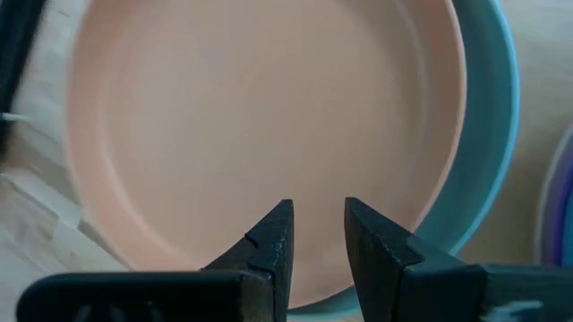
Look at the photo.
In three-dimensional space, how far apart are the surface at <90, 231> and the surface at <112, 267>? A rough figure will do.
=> 6 cm
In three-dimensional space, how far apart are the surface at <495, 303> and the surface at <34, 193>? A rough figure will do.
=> 60 cm
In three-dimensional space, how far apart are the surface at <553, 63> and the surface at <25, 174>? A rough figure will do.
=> 70 cm
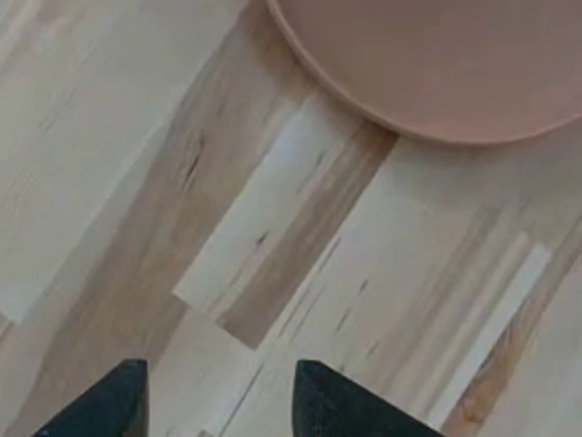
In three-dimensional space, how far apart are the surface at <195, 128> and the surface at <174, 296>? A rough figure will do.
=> 7 cm
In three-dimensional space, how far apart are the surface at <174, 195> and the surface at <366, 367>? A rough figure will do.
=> 11 cm
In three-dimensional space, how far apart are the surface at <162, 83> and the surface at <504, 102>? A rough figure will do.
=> 15 cm
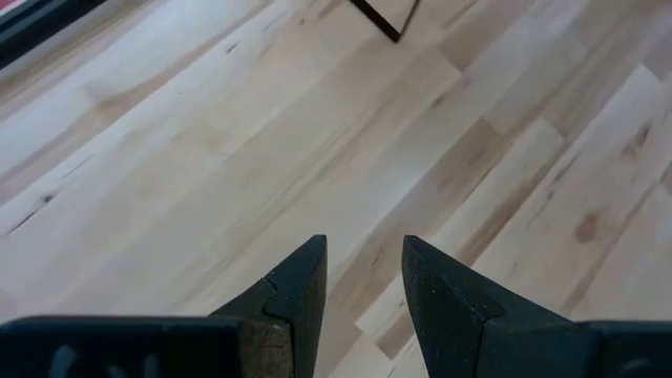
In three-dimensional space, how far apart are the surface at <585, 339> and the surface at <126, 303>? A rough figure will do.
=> 31 cm
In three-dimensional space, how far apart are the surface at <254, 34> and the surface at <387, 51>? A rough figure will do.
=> 13 cm
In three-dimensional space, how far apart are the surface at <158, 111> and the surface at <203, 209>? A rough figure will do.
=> 10 cm
